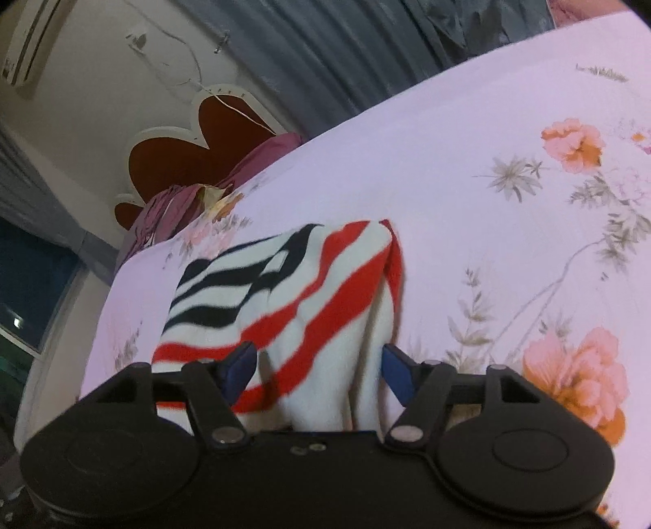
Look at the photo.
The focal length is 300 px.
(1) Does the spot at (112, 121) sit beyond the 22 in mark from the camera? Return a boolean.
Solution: true
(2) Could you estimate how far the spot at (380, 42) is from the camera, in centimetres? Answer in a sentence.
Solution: The spot at (380, 42) sits 98.1 cm from the camera.
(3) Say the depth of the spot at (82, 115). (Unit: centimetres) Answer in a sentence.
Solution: The distance from the camera to the spot at (82, 115) is 122.9 cm.
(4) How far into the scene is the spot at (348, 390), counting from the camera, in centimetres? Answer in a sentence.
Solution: The spot at (348, 390) appears at a camera distance of 13.0 cm.
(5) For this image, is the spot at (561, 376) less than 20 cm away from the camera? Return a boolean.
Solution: true
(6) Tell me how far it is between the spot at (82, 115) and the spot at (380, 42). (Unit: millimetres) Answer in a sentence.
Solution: The segment joining the spot at (82, 115) and the spot at (380, 42) has a length of 1731 mm.
